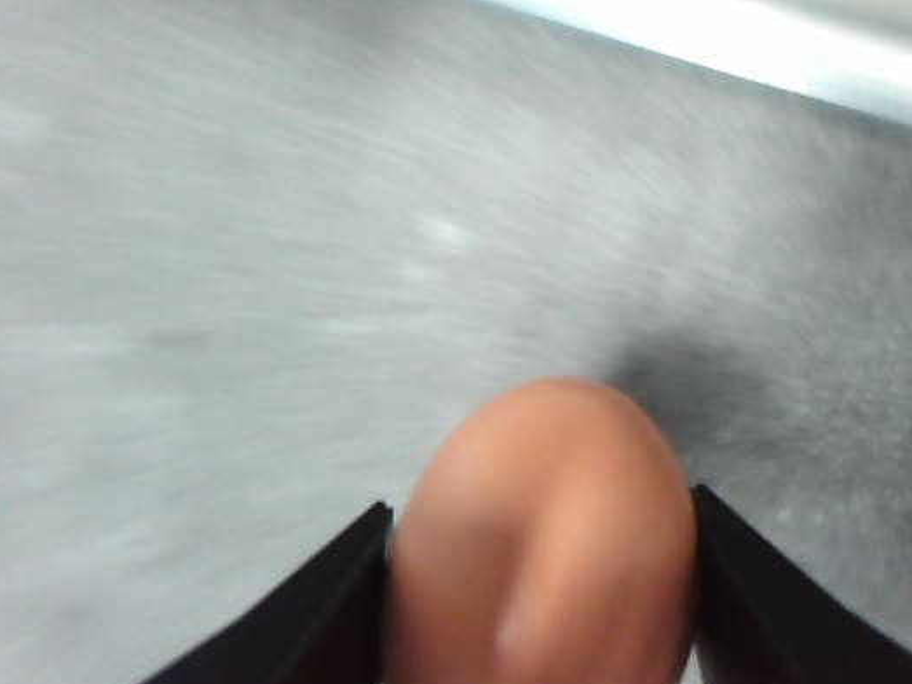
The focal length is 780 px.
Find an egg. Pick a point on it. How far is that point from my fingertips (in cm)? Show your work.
Where the fingertips would meet: at (541, 519), depth ≈ 12.3 cm
Egg: at (543, 547), depth ≈ 9.0 cm
Ahead = object depth - fingertip depth = 9.0 - 12.3 = -3.3 cm
Right of the fingertips ≈ 0.0 cm
Down from the fingertips ≈ -0.5 cm
Distance = √(ahead² + right² + down²) = √((-3.3)² + 0.0² + (-0.5)²) = 3.3 cm
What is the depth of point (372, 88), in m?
0.181
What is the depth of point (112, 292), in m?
0.185
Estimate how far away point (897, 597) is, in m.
0.143
